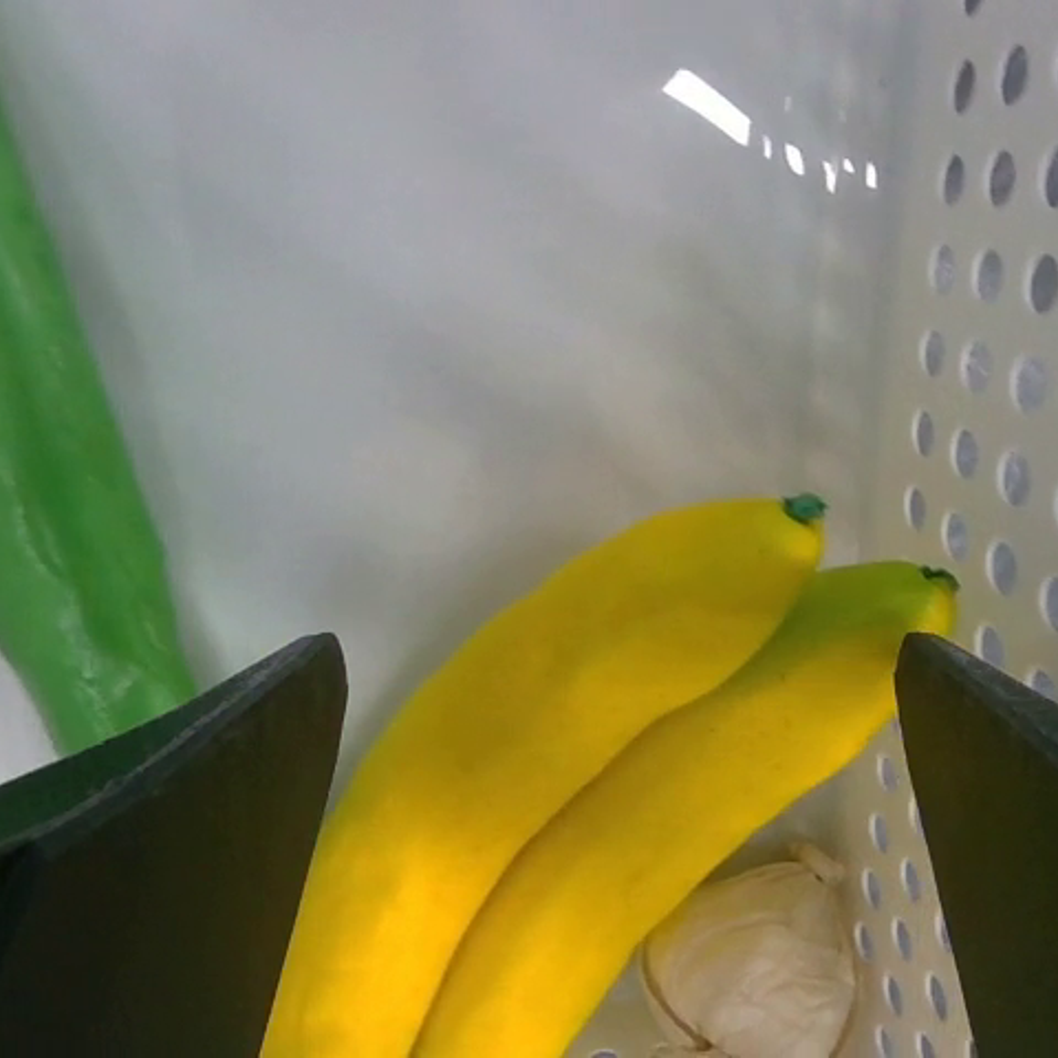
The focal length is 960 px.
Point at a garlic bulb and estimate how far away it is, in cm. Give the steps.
Location: (750, 979)
Opposite edges: (642, 975), (849, 947)
Apparent size = √((849 - 642)² + (975 - 947)²) = 209 px
Actual size ≈ 4.5 cm
Depth = focal length × actual size / apparent size = 960 × 4.5 / 209 = 20.7 cm
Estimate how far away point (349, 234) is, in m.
0.17
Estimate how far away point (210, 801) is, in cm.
9.9
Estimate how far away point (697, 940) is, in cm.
20.2
